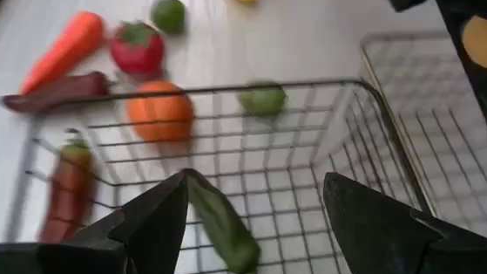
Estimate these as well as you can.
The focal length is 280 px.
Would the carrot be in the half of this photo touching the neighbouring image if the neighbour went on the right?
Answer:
no
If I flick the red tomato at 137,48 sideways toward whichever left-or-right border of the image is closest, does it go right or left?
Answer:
left
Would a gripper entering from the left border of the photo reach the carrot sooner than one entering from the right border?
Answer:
yes
